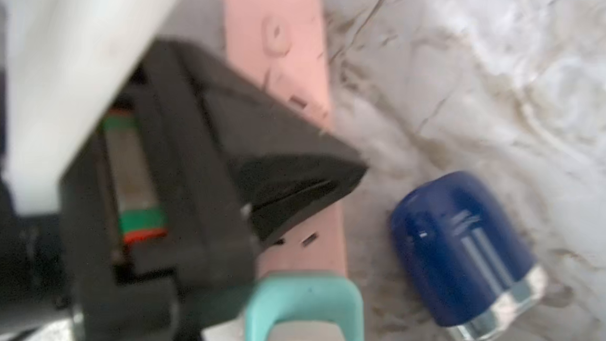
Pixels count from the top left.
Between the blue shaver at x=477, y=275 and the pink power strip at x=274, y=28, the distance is 134 millimetres.
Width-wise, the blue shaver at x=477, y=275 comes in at 51 millimetres.
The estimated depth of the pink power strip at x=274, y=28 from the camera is 155 millimetres.
